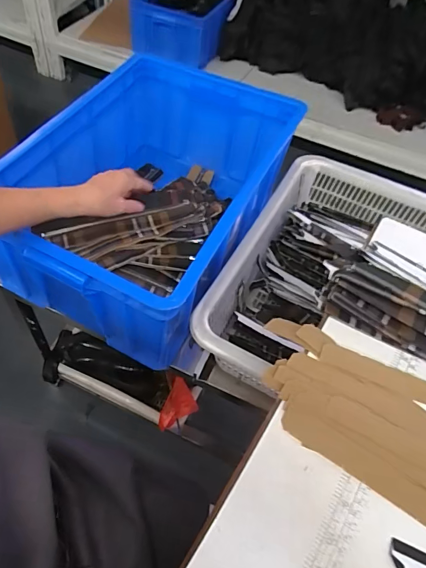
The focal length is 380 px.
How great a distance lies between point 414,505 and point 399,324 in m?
0.156

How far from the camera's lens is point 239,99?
77.9cm

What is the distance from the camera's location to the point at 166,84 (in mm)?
794

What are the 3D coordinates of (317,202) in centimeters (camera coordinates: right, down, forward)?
(18.9, -15.0, 79.4)

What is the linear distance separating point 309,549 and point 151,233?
44.7 cm

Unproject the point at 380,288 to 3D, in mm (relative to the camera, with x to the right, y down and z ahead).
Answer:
(159, 8, 413)

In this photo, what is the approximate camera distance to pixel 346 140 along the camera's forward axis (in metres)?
1.648

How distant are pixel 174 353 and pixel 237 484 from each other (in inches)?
13.34

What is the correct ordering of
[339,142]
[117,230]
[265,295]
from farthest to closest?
1. [339,142]
2. [265,295]
3. [117,230]

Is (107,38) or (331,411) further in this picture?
(107,38)

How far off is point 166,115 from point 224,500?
77.1cm

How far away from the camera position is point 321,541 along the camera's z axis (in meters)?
0.287

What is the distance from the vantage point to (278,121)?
0.762m

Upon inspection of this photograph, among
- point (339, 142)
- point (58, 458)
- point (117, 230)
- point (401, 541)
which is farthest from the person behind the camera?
point (339, 142)

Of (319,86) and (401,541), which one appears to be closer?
(401,541)

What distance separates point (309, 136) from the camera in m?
1.680

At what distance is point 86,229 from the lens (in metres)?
0.573

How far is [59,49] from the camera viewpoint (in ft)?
6.106

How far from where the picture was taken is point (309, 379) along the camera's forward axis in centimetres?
35.7

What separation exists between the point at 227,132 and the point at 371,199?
0.310 meters

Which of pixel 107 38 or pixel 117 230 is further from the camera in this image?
pixel 107 38

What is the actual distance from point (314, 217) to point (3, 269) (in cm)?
55.4

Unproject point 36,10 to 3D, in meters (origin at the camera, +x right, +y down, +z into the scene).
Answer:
(-0.824, -1.244, 1.754)
